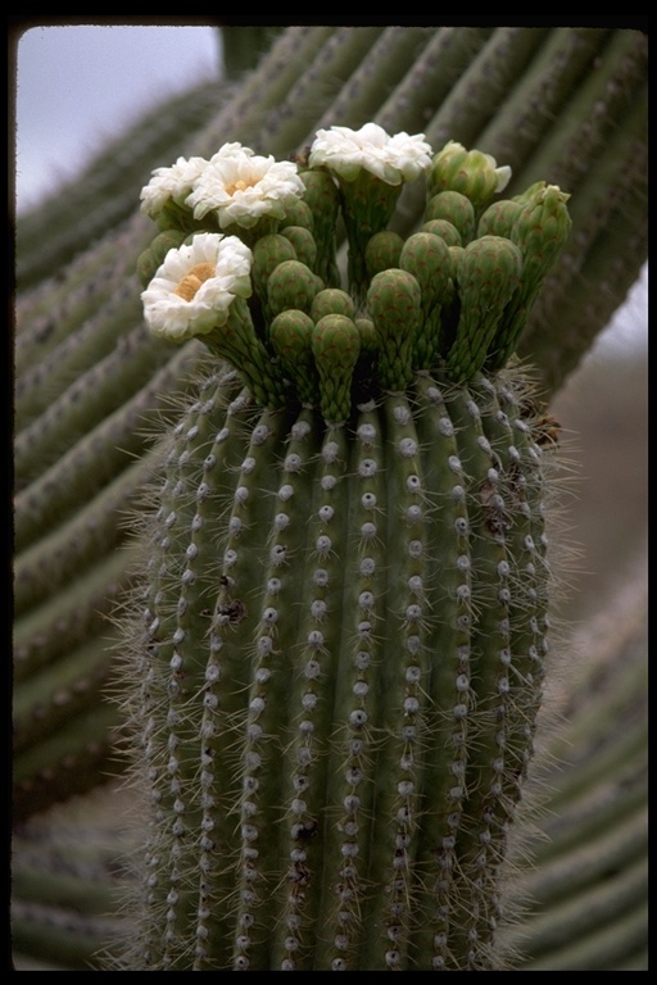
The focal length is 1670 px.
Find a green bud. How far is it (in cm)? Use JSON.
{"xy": [537, 260], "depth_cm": 130.6}
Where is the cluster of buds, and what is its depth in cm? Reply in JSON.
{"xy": [385, 285], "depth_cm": 124.6}
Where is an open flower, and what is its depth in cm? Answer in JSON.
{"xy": [371, 153], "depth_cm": 129.1}
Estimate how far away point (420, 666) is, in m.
1.28
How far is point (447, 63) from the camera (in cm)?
181.8
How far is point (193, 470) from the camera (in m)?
1.33
